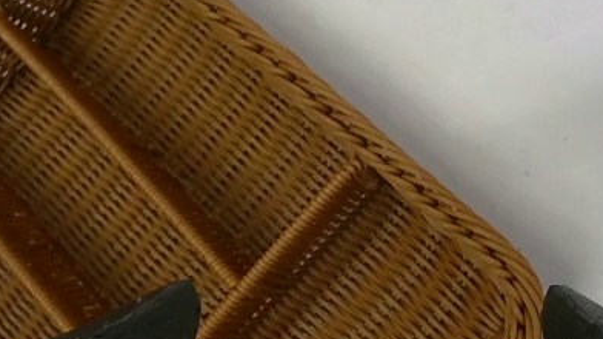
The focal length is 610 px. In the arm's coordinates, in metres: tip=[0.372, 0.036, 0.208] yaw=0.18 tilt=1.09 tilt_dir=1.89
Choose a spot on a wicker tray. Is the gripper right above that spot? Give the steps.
Wicker tray: pixel (102, 134)
Going straight down, the gripper lands at: (471, 323)
Offset right in the picture: about -0.199 m
Offset up in the picture: about 0.103 m
Picture right, in the arm's axes = (cos(yaw), sin(yaw)) = (cos(0.18), sin(0.18)) = (0.984, 0.179)
Picture up, in the arm's axes = (-sin(yaw), cos(yaw)) = (-0.179, 0.984)
Move = offset right * picture right + offset up * picture up = -0.199 * (0.984, 0.179) + 0.103 * (-0.179, 0.984) = (-0.214, 0.066) m
Target = tip + move = (0.372, 0.036) + (-0.214, 0.066) = (0.158, 0.102) m
Distance to move = sqrt((-0.214)^2 + 0.066^2) = 0.224 m
Lined up (within 0.02 m)? 0.224 >= 0.02, so no
